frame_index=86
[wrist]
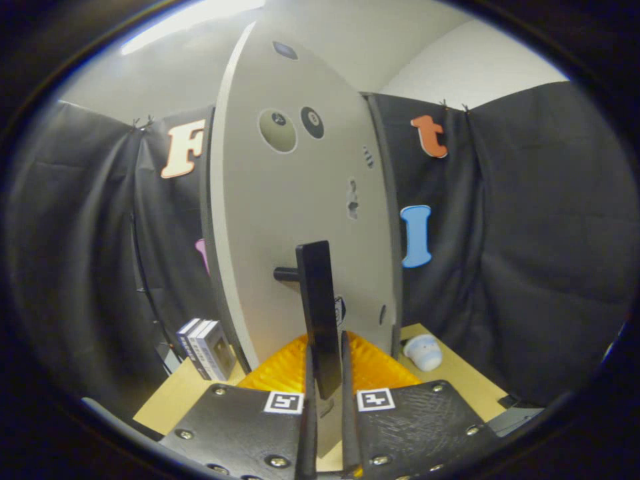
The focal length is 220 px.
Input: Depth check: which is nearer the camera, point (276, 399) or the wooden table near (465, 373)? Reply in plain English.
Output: Point (276, 399) is closer.
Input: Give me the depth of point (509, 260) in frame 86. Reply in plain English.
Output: Depth: 70.8 cm.
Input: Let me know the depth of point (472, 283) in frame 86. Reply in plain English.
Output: Looks like 91.5 cm.
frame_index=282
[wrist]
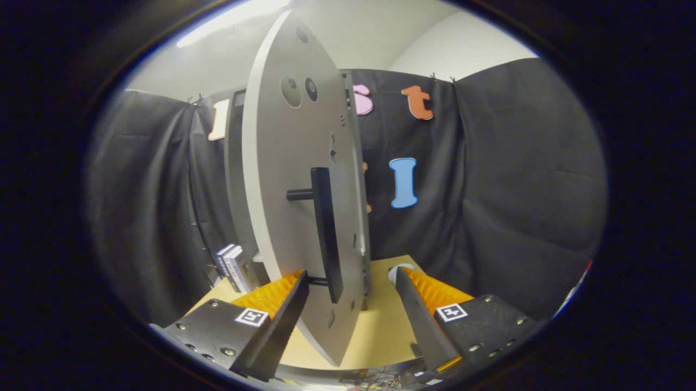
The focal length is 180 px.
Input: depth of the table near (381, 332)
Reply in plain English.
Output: It's roughly 44.7 cm from the lens.
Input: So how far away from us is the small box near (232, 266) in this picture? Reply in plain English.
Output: About 61.4 cm from the camera.
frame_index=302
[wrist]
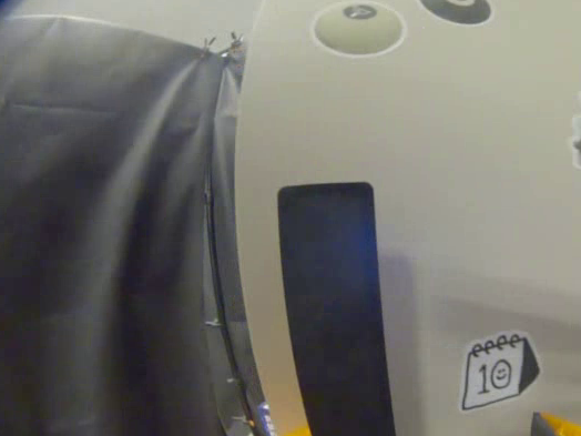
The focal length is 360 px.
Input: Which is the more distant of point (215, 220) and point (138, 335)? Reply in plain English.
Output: The more distant is point (215, 220).
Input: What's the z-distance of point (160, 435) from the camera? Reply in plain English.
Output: I'd say 73.8 cm.
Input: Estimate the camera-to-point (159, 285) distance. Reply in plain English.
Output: Its depth is about 85.1 cm.
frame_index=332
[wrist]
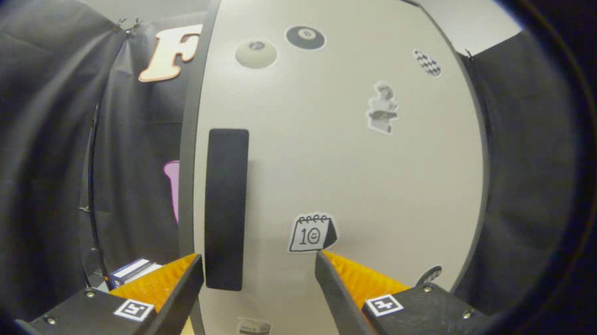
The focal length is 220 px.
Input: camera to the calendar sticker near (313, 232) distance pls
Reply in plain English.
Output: Its depth is about 17.9 cm.
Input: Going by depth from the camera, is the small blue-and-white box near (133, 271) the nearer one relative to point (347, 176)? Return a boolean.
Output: False
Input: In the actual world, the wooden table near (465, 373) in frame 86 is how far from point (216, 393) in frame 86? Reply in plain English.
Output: Approximately 53.9 cm.
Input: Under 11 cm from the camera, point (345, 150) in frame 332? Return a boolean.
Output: False
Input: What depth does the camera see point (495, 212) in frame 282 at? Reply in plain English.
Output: That's 73.7 cm.
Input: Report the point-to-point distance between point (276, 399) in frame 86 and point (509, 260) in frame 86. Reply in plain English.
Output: About 108.3 cm, straight-line.
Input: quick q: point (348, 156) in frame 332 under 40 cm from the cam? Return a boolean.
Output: True
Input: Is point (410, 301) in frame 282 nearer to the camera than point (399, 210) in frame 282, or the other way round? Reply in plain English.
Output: Looks like point (410, 301) in frame 282.
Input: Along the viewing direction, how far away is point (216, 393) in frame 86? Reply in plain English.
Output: Somewhere near 6.0 cm.
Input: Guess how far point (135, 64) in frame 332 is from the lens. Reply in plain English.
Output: That's 53.8 cm.
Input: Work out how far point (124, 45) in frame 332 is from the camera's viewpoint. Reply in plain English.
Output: Around 53.6 cm.
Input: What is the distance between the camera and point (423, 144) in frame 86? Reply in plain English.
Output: That's 83.7 cm.
